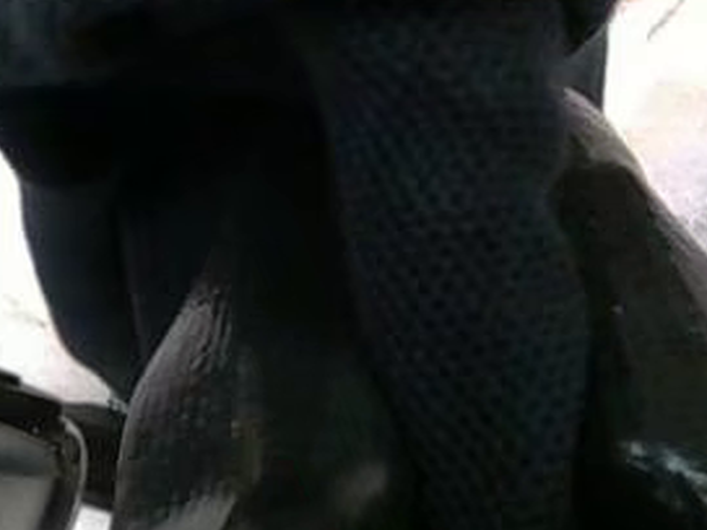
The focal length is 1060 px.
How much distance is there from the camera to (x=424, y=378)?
5.7 centimetres

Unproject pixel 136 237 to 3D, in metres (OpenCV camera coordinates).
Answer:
(-0.020, -0.003, 0.099)

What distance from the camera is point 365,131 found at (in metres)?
0.057

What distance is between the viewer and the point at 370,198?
0.188ft

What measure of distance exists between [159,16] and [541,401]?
3.1 cm

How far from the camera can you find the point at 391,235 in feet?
0.187

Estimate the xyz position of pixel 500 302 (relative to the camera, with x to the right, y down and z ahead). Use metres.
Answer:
(0.008, 0.002, 0.057)

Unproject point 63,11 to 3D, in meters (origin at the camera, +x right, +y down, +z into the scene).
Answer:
(-0.018, -0.015, 0.063)

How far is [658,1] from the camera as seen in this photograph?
2.868ft

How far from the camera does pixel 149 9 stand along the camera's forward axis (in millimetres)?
60

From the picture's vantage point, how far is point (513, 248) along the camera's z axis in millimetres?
57

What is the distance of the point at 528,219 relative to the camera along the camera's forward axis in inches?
2.26

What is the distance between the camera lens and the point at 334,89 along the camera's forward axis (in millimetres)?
57
